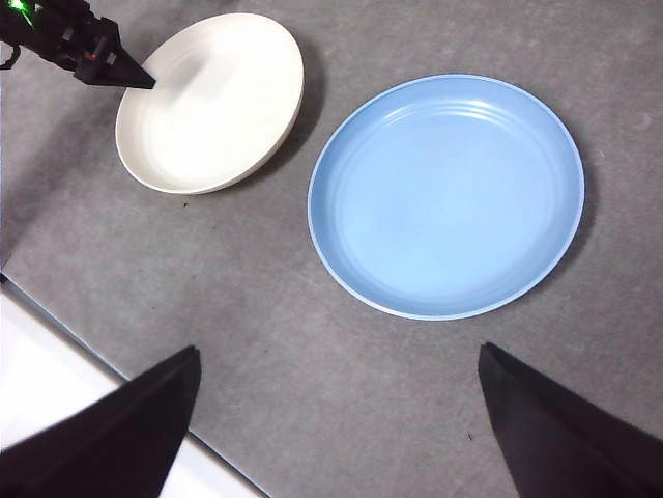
Getting the TCP in line with the white plate at [220, 111] takes 11.8cm to the left and 3.0cm up.
Relative to the gripper, the blue plate at [448, 189] is on the right.
Measured along the approach axis, the fingertips are short of the white plate at [220, 111] by 37.4cm.
Measured along the approach axis, the fingertips are short of the blue plate at [448, 189] by 25.3cm.
